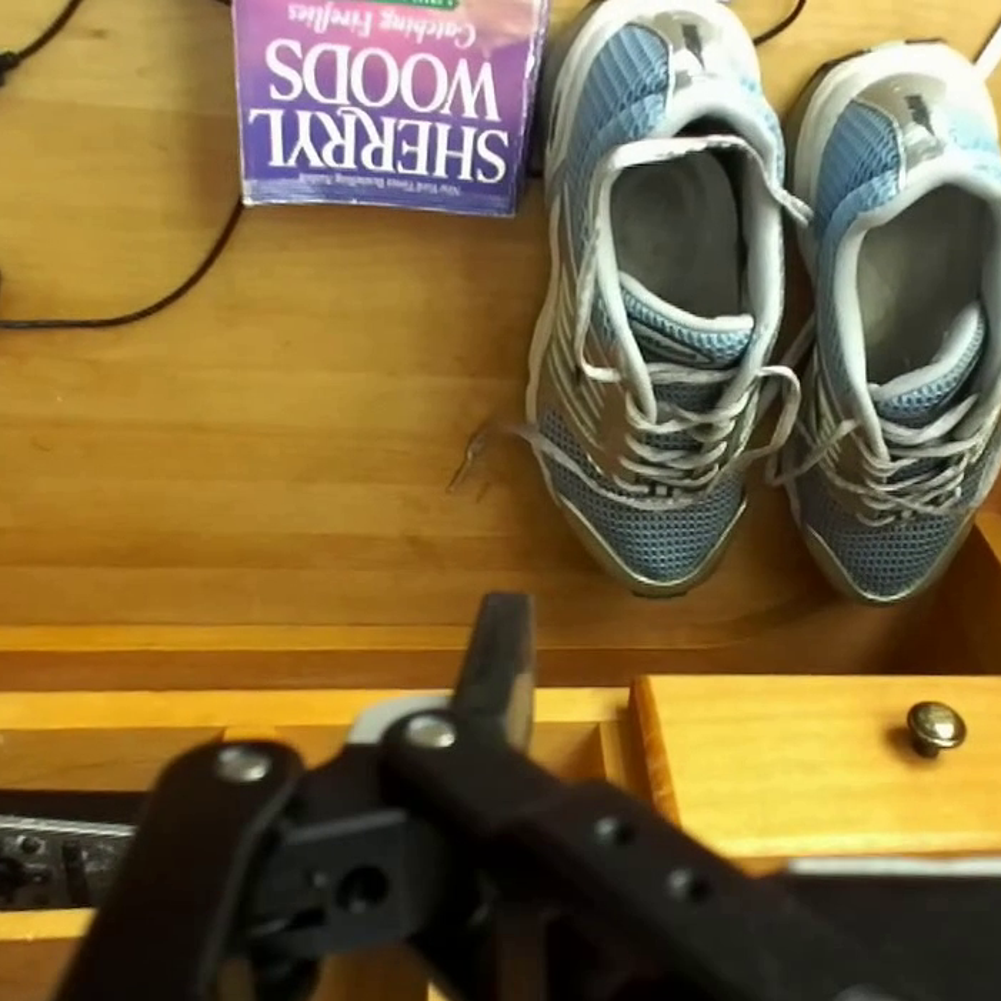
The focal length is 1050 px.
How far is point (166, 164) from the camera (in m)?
0.421
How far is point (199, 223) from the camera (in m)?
0.436
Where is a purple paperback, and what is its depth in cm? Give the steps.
Pixel: (384, 106)
Edge pixels: (237, 109), (534, 109)
Apparent size = 534 - 237 = 297 px
Physical size ≈ 10.5 cm
Distance = focal length · physical size / apparent size = 1050 · 10.5 / 297 = 37.1 cm
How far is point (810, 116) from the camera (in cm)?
41.6
